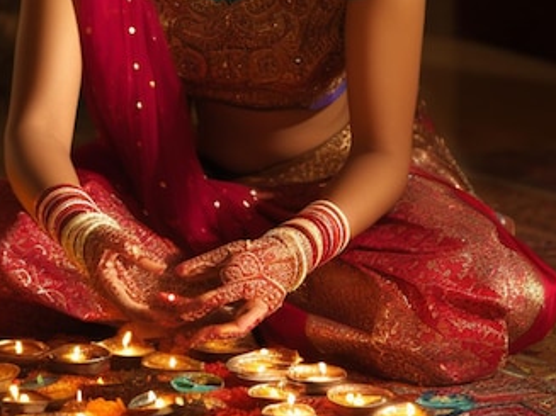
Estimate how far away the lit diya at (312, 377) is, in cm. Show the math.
Edge pixels: (286, 377), (346, 377)
True span: about 7.9 cm
Apparent span = 346 - 286 = 60 px
Focal length: about 2080 px
Depth = focal length * true span / apparent span = 2080 * 7.9 / 60 = 273.9 cm
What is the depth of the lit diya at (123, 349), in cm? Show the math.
Edge pixels: (112, 366), (151, 345)
True span: about 6.1 cm
Apparent span = sqrt((151 - 112)^2 + (366 - 345)^2) = 44 px
Depth = focal length * true span / apparent span = 2080 * 6.1 / 44 = 288.4 cm
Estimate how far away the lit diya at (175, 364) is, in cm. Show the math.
Edge pixels: (141, 361), (201, 369)
True span: about 8.2 cm
Apparent span = sqrt((201 - 141)^2 + (369 - 361)^2) = 61 px
Depth = focal length * true span / apparent span = 2080 * 8.2 / 61 = 279.6 cm
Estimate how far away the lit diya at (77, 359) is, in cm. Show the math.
Edge pixels: (49, 359), (110, 359)
True span: about 8.0 cm
Apparent span = 110 - 49 = 61 px
Depth = focal length * true span / apparent span = 2080 * 8.0 / 61 = 272.8 cm
